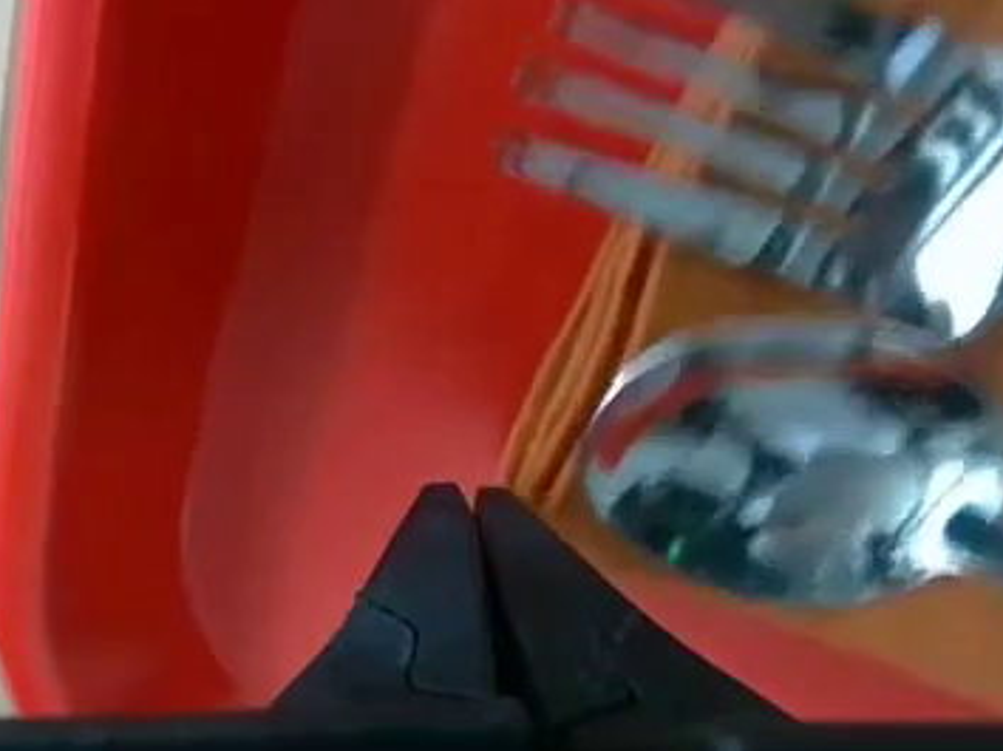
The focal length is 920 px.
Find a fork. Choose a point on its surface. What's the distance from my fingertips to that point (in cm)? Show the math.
Where the fingertips would meet: pixel (488, 540), depth ≈ 11.0 cm
Fork: pixel (902, 188), depth ≈ 10.0 cm
Forward = object depth − fingertip depth = 10.0 − 11.0 = -1.0 cm
Right of the fingertips ≈ 4.5 cm
Down from the fingertips ≈ -4.0 cm
Distance = √(forward² + right² + down²) = √((-1.0)² + 4.5² + (-4.0)²) = 6.1 cm
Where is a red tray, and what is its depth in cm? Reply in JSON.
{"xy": [287, 281], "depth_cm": 12.3}
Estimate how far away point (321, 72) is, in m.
0.110
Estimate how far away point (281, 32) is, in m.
0.108
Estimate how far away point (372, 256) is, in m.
0.119
